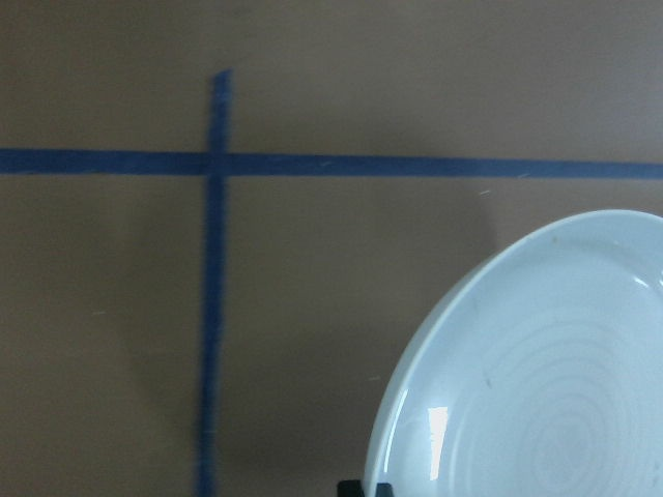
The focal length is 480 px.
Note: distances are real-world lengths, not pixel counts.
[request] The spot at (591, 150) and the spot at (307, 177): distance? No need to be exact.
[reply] 17 cm
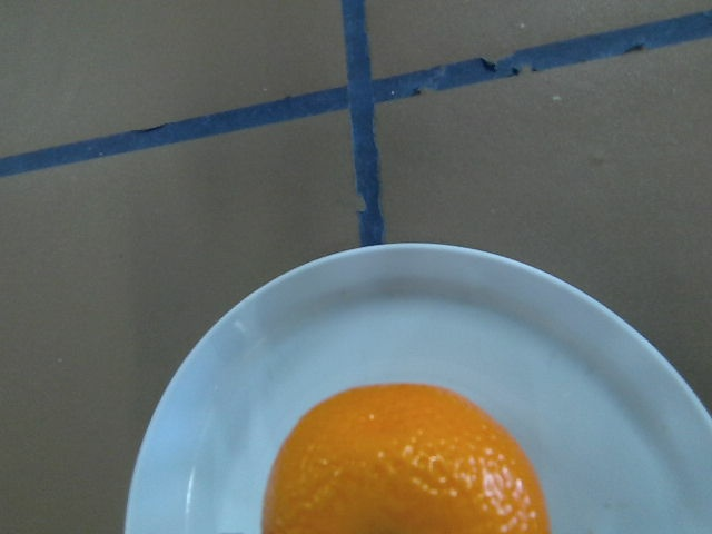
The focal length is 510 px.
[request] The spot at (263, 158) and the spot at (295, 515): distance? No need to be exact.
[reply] 13 cm
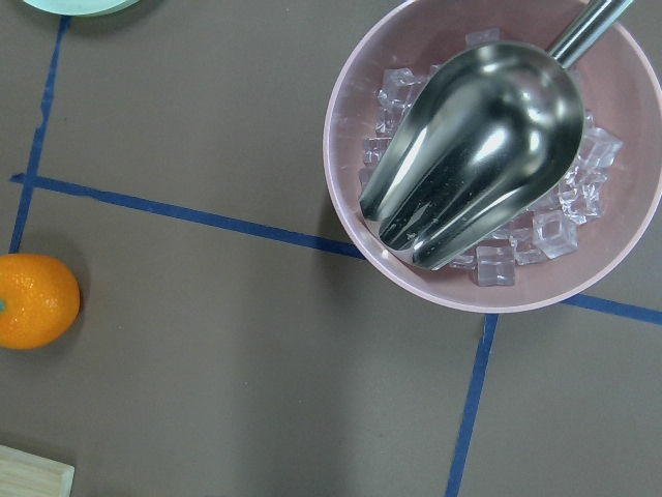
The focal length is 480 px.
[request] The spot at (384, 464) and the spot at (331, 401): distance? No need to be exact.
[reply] 7 cm
